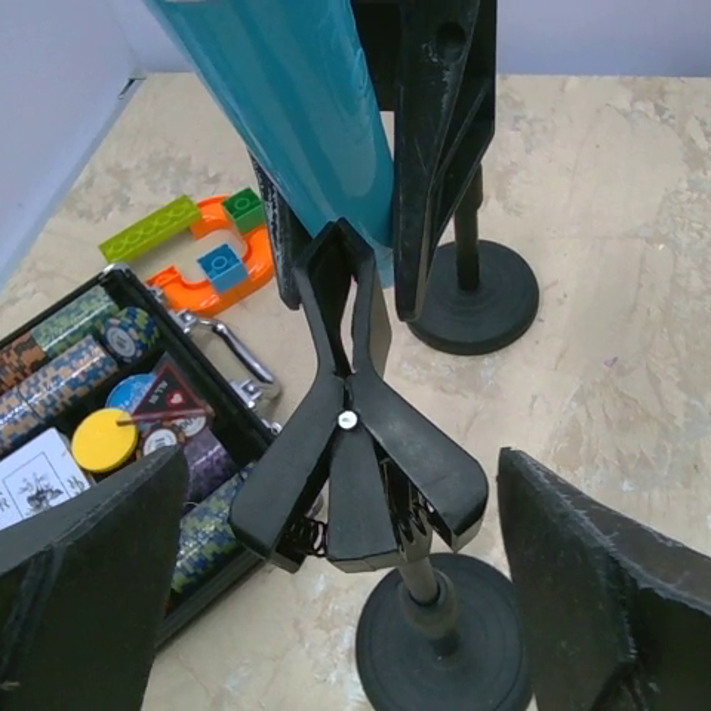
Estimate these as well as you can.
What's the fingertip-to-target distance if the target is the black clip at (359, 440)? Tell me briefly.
The black clip at (359, 440) is located 22 mm from the end effector's fingertips.
